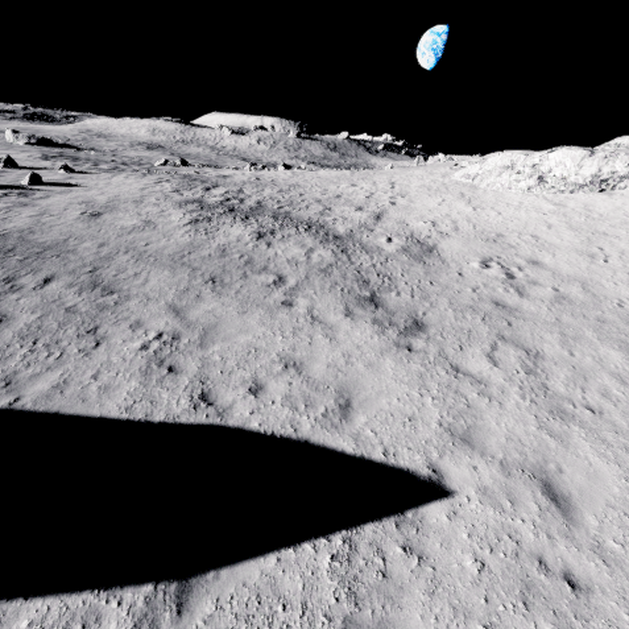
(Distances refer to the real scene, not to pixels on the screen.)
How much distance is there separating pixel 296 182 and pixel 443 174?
12.4 m

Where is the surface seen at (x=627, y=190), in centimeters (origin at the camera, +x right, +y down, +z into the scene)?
(1697, -675, 2183)

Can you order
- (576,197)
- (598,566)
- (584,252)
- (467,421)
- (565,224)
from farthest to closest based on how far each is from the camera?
1. (576,197)
2. (565,224)
3. (584,252)
4. (467,421)
5. (598,566)

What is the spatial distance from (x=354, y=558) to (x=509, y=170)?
26269mm

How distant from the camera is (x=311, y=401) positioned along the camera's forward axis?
9083 mm

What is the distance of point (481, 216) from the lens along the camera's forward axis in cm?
2170

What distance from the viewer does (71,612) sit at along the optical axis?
5512mm

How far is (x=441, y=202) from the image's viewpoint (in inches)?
999

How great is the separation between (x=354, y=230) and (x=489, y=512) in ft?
49.7

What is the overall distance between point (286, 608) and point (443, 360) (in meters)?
6.57

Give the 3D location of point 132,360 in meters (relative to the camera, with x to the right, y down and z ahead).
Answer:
(-4.17, 1.04, 10.00)

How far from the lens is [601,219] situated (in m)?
19.1

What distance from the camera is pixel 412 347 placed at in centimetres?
1097

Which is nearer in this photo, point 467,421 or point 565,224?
point 467,421

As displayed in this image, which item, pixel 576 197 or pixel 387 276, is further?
pixel 576 197

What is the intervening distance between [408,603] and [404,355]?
19.0 ft

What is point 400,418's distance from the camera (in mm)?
8681

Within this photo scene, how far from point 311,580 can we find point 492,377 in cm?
616

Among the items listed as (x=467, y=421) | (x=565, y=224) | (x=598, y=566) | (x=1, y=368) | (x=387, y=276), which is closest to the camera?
(x=598, y=566)

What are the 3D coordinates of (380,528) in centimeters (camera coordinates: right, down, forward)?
(103, 326, 660)

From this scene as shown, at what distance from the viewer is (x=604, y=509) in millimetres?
6841

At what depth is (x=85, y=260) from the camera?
14610mm

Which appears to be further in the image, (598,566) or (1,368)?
(1,368)
